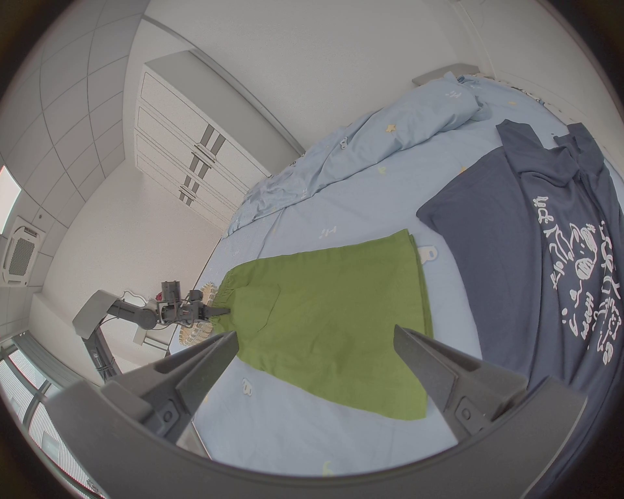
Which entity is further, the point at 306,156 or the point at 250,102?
the point at 250,102

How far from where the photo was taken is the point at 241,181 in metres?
1.435

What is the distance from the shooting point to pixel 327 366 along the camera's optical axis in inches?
7.76

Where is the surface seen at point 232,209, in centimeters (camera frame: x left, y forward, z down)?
(93.0, 185.9, -47.8)

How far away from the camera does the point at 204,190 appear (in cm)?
166.6

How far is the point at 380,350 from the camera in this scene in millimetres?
173

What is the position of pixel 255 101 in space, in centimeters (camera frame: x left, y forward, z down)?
(50.7, 117.8, -133.9)

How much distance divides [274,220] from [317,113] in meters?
1.163

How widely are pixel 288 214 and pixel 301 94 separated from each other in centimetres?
121.0

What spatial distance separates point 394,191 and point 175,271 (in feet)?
10.876

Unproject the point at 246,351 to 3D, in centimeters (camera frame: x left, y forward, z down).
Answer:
(13.3, 30.2, 20.8)

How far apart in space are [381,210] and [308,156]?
55.7 cm

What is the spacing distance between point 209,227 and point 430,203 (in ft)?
9.083

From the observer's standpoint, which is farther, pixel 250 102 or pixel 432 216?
pixel 250 102

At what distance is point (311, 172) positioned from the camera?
0.613m

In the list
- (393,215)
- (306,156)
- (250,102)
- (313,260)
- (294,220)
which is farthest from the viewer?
(250,102)

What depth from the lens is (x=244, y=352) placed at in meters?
0.307

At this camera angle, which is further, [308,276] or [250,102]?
[250,102]

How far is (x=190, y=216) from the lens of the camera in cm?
219.2

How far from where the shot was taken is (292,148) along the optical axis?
1519 millimetres

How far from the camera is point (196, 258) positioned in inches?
96.85

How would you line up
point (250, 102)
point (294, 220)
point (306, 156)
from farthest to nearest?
point (250, 102), point (306, 156), point (294, 220)

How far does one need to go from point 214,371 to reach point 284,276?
0.339 meters
